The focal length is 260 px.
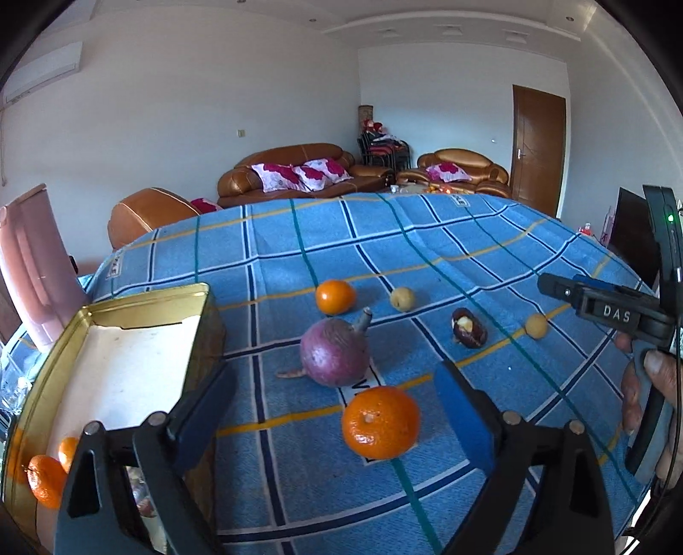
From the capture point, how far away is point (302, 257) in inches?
13.73

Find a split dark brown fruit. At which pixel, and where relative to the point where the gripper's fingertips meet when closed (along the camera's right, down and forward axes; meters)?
(468, 328), offset (0.112, -0.005, 0.064)

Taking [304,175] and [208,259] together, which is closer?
[208,259]

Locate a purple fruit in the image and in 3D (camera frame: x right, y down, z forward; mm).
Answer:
[335,354], at (1, 41, 167)

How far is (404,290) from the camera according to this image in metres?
0.252

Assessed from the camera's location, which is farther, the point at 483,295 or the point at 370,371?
the point at 483,295

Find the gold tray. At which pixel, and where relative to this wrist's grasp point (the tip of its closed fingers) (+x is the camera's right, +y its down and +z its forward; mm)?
(205, 308), offset (-105, -22, 66)

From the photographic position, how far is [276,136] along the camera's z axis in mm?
2689

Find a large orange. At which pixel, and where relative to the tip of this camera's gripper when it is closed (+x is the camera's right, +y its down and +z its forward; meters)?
(380, 423), offset (0.025, 0.035, -0.005)

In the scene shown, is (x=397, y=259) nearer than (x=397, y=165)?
Yes

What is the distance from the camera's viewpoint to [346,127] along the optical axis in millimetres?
3589

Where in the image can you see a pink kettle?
(30, 265)

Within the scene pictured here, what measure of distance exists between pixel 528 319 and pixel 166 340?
36.8cm

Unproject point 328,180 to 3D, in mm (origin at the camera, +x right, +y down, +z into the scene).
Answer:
(-57, -1175, 2586)

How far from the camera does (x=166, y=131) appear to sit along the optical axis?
1681 mm

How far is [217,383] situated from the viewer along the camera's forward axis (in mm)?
88

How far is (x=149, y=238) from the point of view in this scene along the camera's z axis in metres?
0.337

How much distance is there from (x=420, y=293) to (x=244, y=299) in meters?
0.202

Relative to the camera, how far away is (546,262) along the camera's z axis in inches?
12.13

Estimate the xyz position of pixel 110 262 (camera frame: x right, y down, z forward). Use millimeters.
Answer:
(-373, -49, 316)

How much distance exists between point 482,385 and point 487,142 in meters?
4.235

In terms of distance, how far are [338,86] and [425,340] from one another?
14.237 feet
